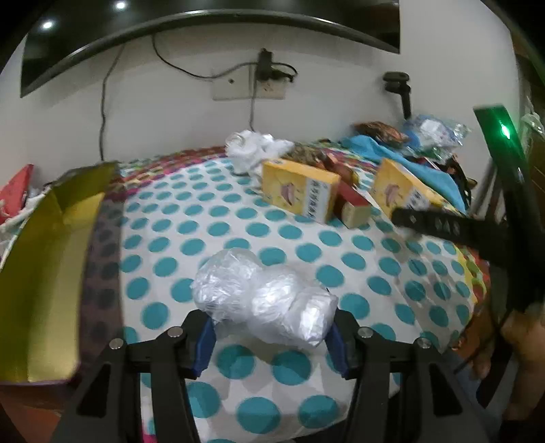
Are the camera and the point at [164, 169] separated by more than 140mm? Yes or no? -> yes
which one is more distant the point at [447, 221] or the point at [434, 283]
Tell me briefly. -> The farther one is the point at [434, 283].
Give me the depth of the point at [379, 312]. Answer in millimeters. Tell me briefly. -> 138mm, roughly.
